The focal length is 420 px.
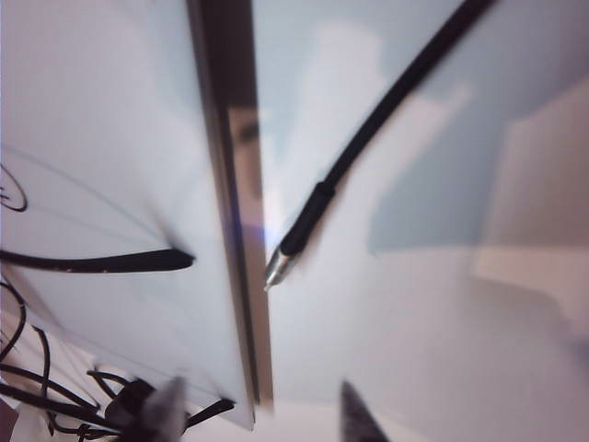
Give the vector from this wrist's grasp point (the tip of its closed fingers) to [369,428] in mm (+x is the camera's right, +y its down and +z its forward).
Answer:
(22, 3, -15)

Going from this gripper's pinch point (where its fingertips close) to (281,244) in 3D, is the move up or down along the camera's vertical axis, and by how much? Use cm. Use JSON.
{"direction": "up", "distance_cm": 2.9}

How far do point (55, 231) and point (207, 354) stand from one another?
8.6cm

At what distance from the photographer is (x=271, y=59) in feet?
0.32

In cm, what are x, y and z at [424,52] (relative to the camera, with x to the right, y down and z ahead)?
(2.4, -3.2, 8.0)

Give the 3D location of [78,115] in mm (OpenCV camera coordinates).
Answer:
(-63, -30, 120)

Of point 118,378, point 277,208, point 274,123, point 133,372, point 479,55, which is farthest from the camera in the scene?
point 118,378

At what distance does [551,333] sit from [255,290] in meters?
0.10

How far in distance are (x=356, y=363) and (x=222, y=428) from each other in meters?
0.19

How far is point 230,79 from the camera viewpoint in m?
0.10

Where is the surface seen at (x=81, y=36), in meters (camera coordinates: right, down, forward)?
(-0.052, -0.044, 0.100)

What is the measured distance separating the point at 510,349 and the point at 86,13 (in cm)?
14.3

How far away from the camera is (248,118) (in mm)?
110

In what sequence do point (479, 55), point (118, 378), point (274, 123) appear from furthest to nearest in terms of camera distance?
point (118, 378) → point (274, 123) → point (479, 55)

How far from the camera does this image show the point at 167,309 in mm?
184

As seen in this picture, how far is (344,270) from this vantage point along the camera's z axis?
0.13 metres

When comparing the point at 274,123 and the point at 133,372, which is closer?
the point at 274,123

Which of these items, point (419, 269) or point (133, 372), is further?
point (133, 372)

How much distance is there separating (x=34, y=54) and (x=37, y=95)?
14 millimetres

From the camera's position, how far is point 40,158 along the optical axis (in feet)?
0.47

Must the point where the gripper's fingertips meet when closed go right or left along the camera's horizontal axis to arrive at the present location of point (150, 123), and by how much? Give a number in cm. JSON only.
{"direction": "left", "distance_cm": 3.0}

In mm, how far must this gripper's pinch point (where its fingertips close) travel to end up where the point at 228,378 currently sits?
120

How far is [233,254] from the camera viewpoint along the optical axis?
141 mm

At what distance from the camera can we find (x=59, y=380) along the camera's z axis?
0.46m

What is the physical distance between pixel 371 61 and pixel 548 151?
0.04 meters

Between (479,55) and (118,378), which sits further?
(118,378)

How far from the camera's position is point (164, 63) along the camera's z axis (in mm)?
96
